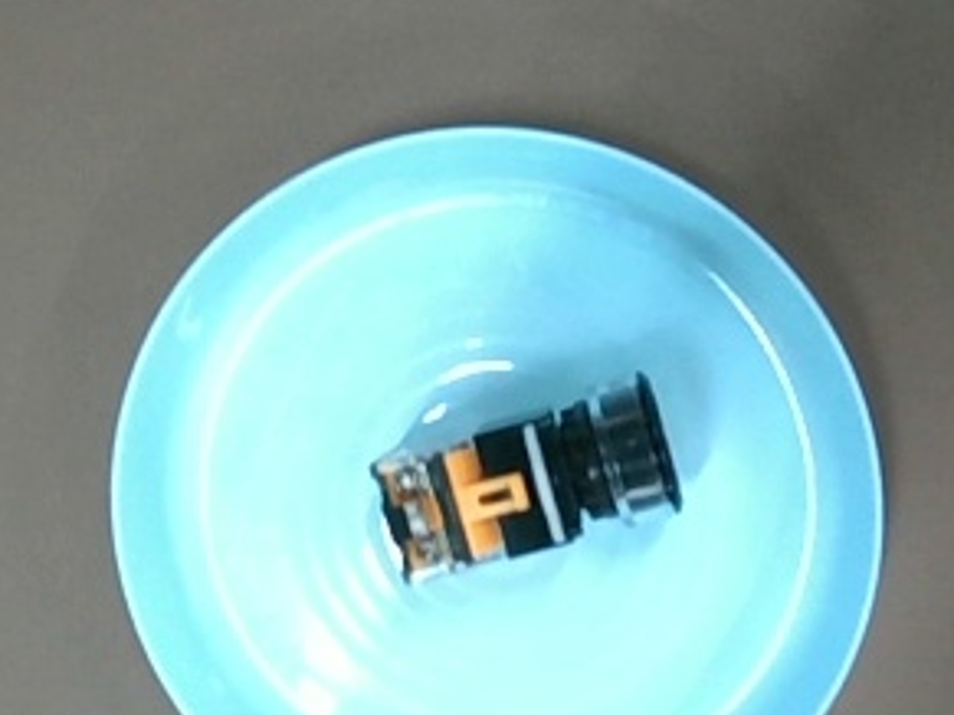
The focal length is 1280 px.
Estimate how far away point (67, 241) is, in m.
0.311
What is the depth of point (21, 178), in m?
0.308
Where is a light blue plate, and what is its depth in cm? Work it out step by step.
Position in the image: (558, 713)
Opposite edges: (113, 505), (880, 505)
Apparent span = 880 - 113 = 767 px
Real span: about 18.5 cm
Distance from the camera = focal length * real span / apparent span = 1280 * 18.5 / 767 = 30.9 cm
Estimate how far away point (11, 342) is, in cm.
31.7
